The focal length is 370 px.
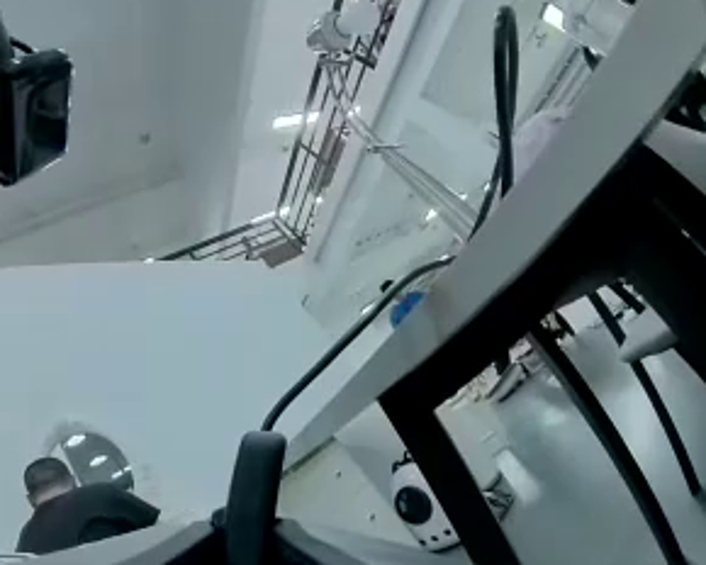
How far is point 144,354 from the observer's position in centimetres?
185.6

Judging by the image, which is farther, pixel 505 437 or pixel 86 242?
pixel 86 242

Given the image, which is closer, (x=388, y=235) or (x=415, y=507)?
(x=415, y=507)

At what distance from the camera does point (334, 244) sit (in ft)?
14.82

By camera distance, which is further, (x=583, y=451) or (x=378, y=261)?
(x=378, y=261)

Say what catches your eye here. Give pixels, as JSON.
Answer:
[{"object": "thin black cord", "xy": [310, 376]}]

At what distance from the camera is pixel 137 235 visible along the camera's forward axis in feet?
20.53

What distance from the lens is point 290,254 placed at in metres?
5.25

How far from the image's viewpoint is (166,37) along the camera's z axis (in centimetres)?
421.1

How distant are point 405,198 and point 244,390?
12.565 ft

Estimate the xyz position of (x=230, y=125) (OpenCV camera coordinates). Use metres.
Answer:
(-1.680, -2.340, 5.074)

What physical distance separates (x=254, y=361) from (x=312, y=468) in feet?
3.19

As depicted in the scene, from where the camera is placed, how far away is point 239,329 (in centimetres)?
222.7

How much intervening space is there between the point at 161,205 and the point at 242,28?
139.33 inches

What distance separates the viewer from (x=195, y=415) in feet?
5.79

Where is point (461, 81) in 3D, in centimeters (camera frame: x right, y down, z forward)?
(109.7, -193.2, 352.4)

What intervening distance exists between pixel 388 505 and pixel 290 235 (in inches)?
168.37

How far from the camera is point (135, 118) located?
470.2cm
